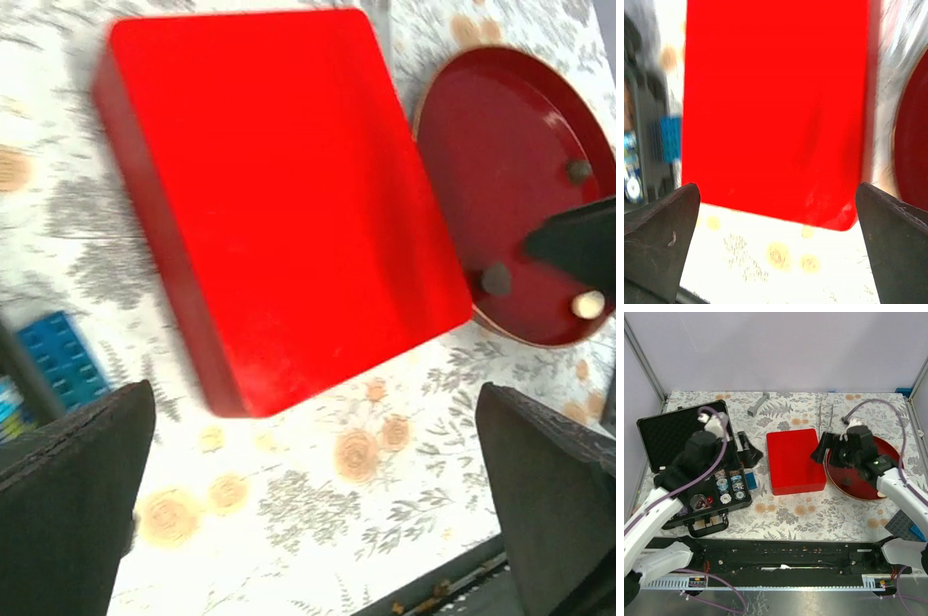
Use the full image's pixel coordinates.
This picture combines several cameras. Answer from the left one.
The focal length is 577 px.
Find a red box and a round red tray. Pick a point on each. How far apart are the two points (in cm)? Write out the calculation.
Red box: pixel (290, 187), depth ≈ 36.7 cm
Round red tray: pixel (504, 160), depth ≈ 57.3 cm
Gap in the image plane ≈ 21.6 cm
Depth gap = 57.3 - 36.7 = 20.6 cm
Distance = √(gap in the image plane² + depth gap²) = √(21.6² + 20.6²) = 29.8 cm
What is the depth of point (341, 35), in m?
0.41
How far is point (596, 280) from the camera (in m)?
0.29
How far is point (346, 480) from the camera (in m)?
0.43
